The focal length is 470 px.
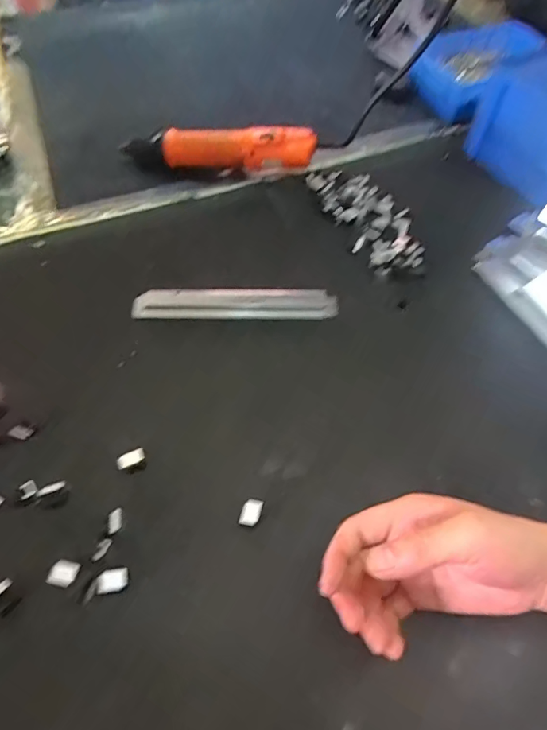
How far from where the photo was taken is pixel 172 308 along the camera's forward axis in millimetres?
485

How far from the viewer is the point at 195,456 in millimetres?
401

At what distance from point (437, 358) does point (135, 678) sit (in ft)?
1.24

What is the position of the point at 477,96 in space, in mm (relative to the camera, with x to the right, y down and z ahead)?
(284, -374, 659)

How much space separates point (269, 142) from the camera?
22.21 inches

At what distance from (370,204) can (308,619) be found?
1.465ft

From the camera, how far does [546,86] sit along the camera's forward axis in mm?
632

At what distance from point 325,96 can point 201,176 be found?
26.1 cm

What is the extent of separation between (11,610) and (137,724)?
0.12 metres

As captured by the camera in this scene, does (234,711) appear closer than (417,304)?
Yes

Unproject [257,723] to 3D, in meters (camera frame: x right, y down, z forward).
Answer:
(-0.010, 0.241, 0.318)

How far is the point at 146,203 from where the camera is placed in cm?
56.8

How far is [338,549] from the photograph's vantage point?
0.31m

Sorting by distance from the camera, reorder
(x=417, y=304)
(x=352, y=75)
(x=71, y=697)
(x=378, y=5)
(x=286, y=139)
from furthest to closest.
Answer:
1. (x=378, y=5)
2. (x=352, y=75)
3. (x=286, y=139)
4. (x=417, y=304)
5. (x=71, y=697)

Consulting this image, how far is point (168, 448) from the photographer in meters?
0.40

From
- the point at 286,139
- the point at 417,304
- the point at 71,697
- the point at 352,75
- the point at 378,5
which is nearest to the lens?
the point at 71,697

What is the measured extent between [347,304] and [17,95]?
592 millimetres

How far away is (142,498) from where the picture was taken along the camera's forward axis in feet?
1.25

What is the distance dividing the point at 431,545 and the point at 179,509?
20.1cm

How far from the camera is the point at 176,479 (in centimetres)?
39.2

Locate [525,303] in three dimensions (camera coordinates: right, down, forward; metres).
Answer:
(0.259, -0.063, 0.485)

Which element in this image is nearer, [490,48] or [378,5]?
[490,48]

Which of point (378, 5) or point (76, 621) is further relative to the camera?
point (378, 5)
